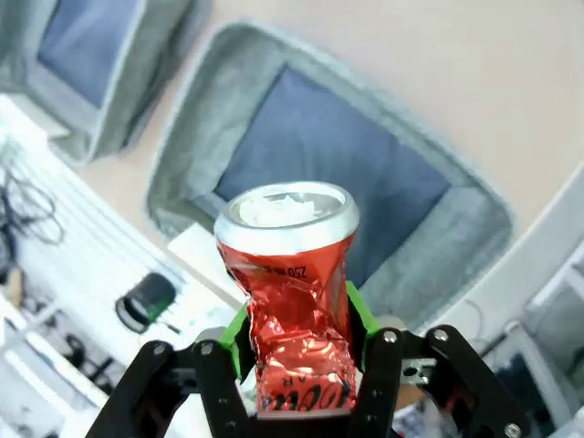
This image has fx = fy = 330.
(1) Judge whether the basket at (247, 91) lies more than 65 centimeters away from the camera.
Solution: No
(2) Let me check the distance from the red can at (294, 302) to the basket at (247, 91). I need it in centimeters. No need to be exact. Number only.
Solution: 25
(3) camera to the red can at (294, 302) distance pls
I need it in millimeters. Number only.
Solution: 115
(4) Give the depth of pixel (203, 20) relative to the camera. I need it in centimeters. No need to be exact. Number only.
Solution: 31
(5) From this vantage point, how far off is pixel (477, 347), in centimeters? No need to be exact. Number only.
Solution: 133
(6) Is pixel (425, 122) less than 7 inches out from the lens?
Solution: No
